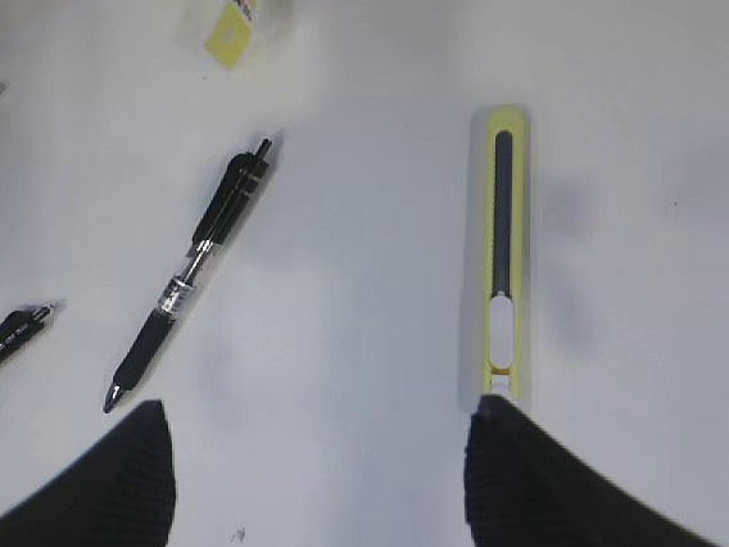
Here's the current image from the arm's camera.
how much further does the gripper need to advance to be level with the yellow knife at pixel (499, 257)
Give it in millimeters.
129 mm.
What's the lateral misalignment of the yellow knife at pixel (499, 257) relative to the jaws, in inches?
Right 3.0 in.
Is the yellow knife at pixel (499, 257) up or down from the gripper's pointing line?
Down.
